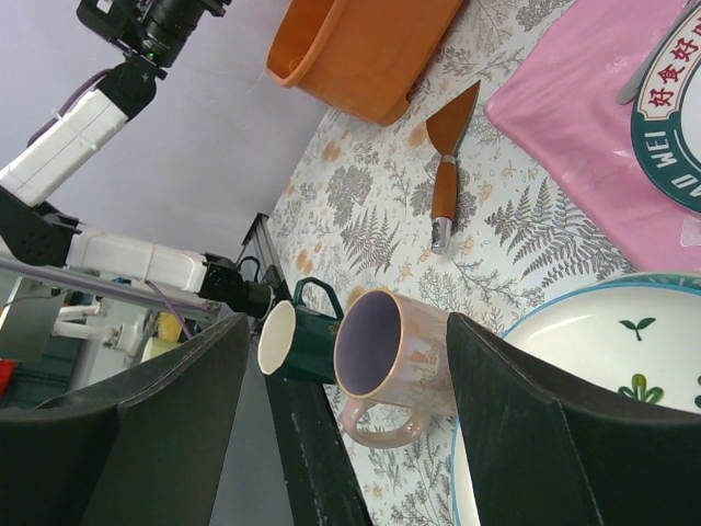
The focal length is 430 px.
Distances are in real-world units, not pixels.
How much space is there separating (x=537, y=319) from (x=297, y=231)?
0.590 metres

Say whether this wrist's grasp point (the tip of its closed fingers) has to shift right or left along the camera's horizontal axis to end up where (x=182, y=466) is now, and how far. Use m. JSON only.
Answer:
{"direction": "left", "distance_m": 0.035}

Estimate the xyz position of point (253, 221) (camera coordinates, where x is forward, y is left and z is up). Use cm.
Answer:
(103.6, 23.4, 11.0)

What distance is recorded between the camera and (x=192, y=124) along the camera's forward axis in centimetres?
87.9

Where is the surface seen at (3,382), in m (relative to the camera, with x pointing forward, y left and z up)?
(1.908, 1.557, -0.516)

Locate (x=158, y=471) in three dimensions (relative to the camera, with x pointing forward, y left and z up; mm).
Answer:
(81, 36, -39)

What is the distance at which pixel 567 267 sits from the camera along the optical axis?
34.0cm

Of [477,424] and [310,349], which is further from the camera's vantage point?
[310,349]

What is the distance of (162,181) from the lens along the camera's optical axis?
0.922 meters

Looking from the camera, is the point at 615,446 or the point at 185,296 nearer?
the point at 615,446

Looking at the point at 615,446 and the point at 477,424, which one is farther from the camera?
the point at 477,424

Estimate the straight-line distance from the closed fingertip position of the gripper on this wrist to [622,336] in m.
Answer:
0.189

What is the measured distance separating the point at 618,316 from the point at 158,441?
261 mm

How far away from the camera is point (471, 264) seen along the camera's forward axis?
426 mm

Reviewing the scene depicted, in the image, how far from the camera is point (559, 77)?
1.308ft

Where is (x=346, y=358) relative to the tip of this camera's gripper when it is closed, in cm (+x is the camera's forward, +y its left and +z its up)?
(20.7, 0.2, -5.6)

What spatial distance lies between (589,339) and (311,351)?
27.5 centimetres

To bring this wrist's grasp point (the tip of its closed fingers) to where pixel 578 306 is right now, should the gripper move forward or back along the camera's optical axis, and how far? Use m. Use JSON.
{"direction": "forward", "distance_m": 0.120}

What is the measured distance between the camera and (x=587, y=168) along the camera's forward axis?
1.121 feet

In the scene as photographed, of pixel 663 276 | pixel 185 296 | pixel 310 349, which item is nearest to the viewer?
pixel 663 276

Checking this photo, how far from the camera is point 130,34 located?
0.565 meters

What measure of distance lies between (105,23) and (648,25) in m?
0.601

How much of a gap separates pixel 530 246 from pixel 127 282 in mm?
921

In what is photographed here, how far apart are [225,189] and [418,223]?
0.596 m

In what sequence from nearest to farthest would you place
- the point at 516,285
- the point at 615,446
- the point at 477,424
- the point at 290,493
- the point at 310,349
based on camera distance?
the point at 615,446, the point at 477,424, the point at 516,285, the point at 310,349, the point at 290,493

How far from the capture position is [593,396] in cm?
7.7

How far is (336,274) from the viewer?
643mm
